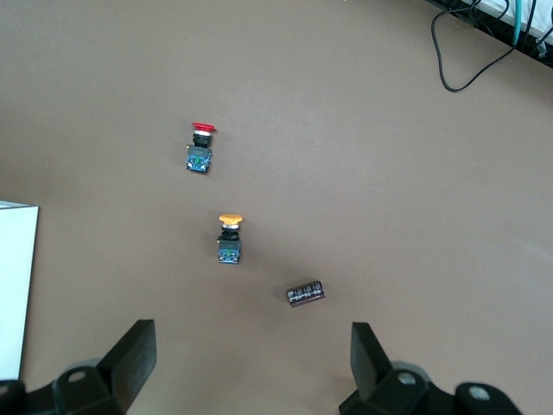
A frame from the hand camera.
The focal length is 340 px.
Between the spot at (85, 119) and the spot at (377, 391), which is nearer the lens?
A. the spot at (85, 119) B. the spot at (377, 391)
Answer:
B. the spot at (377, 391)
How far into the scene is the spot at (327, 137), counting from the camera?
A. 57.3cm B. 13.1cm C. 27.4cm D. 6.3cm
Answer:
A. 57.3cm
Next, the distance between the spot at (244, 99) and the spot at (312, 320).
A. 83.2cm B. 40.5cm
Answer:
B. 40.5cm
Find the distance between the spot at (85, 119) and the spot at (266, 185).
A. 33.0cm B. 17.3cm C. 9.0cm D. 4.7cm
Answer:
A. 33.0cm
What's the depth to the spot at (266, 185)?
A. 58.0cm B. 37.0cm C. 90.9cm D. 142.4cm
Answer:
A. 58.0cm
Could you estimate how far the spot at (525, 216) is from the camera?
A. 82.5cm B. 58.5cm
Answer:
B. 58.5cm
